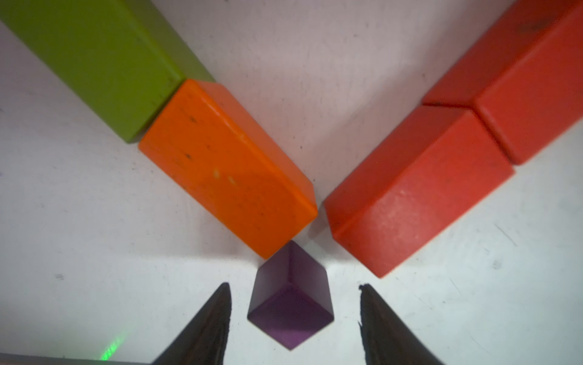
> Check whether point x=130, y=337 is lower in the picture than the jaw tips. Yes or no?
Yes.
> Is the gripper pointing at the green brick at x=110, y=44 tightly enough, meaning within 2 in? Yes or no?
No.
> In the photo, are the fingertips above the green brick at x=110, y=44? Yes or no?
No.
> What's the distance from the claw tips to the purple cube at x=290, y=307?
8 mm.
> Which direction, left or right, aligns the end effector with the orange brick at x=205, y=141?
Left.
